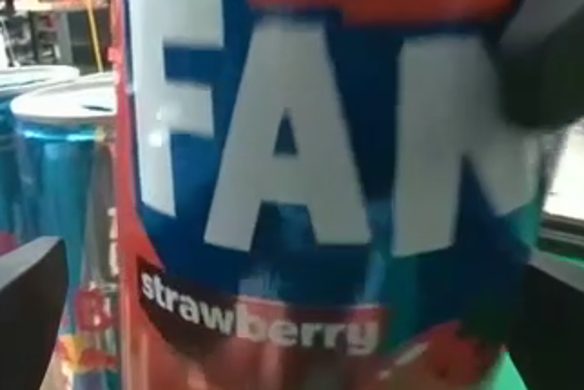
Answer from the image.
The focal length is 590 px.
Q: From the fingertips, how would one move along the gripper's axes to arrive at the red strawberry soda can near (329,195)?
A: 0.1 cm to the right, 3.0 cm up and 3.8 cm back
